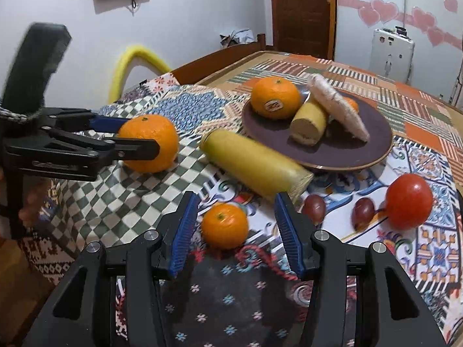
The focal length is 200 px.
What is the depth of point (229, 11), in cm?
175.6
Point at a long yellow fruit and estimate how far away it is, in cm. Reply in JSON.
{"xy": [253, 164], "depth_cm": 16.2}
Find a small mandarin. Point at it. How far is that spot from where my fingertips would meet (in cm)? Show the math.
Where the fingertips would meet: at (235, 204), depth ≈ 12.9 cm
Small mandarin: at (225, 225), depth ≈ 12.4 cm
Ahead = object depth - fingertip depth = 12.4 - 12.9 = -0.5 cm
Right of the fingertips ≈ -0.7 cm
Down from the fingertips ≈ 1.4 cm
Total distance = √(ahead² + right² + down²) = √((-0.5)² + (-0.7)² + 1.4²) = 1.6 cm
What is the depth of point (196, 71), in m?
0.859
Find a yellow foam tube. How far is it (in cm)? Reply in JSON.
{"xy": [136, 51], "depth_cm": 110.0}
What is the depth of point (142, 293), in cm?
4.6
